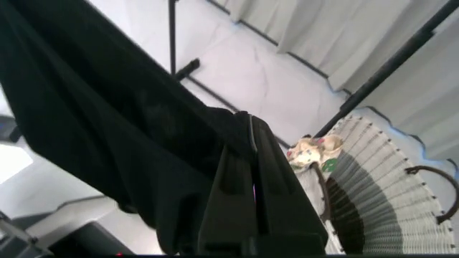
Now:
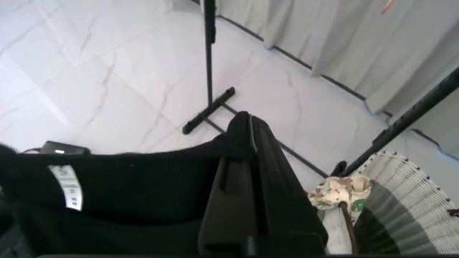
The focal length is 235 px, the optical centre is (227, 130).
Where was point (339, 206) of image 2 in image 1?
[310, 167]
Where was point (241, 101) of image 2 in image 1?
[207, 74]
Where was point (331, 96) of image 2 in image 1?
[296, 73]
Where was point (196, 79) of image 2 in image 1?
[157, 49]
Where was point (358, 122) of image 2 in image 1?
[320, 99]
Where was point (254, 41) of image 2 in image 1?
[220, 14]
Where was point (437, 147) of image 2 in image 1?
[388, 122]
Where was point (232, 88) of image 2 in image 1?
[197, 60]
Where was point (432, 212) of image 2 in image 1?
[390, 173]
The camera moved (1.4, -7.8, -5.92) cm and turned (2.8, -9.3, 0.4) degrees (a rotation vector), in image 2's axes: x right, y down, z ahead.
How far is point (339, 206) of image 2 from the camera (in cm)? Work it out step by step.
Same point in image 1: (310, 167)
Lens distortion: small
With the camera's turn undone = (310, 167) rotated by (-2.8, 9.3, -0.4) degrees = (357, 181)
Parallax in y = 181 - 206 = -25 px
Pixels from centre = 181 - 130 = 51 px
Depth = (focal length * move down - pixels from centre * move ahead) / parallax = (235 * (-7.8) - 51 * (-5.92)) / (-25) = (-1833 - (-301.92)) / (-25) = -1531.08 / (-25) = 61.2 cm
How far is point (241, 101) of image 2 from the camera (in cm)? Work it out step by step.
Same point in image 1: (207, 74)
Lens distortion: small
With the camera's turn undone = (207, 74) rotated by (-2.8, 9.3, -0.4) degrees = (245, 86)
Parallax in y = 86 - 101 = -15 px
Pixels from centre = 86 - 130 = -44 px
Depth = (focal length * move down - pixels from centre * move ahead) / parallax = (235 * (-7.8) - (-44) * (-5.92)) / (-15) = (-1833 - 260.48) / (-15) = -2093.48 / (-15) = 139.6 cm
